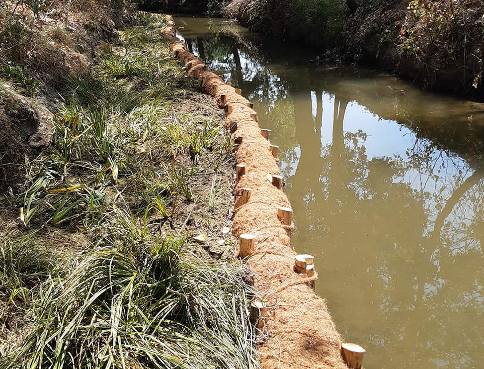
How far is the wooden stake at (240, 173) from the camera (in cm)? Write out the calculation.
Edges: (239, 163), (239, 180)
Real size ~ 15.7 cm
Size in the image = 180 - 163 = 17 px
Focal length ~ 400 px
Distance = focal length * real size / size in the image = 400 * 15.7 / 17 = 369.4 cm
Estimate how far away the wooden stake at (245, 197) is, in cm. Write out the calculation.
Edges: (246, 187), (242, 204)
Real size ~ 14.4 cm
Size in the image = sqrt((246 - 242)**2 + (204 - 187)**2) = 17 px
Distance = focal length * real size / size in the image = 400 * 14.4 / 17 = 338.8 cm
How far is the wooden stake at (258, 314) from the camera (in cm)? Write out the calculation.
Edges: (258, 301), (257, 328)
Real size ~ 15.0 cm
Size in the image = sqrt((258 - 257)**2 + (328 - 301)**2) = 27 px
Distance = focal length * real size / size in the image = 400 * 15.0 / 27 = 222.2 cm
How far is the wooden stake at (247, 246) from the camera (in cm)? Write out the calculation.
Edges: (244, 233), (244, 257)
Real size ~ 15.9 cm
Size in the image = 257 - 233 = 24 px
Distance = focal length * real size / size in the image = 400 * 15.9 / 24 = 265.0 cm
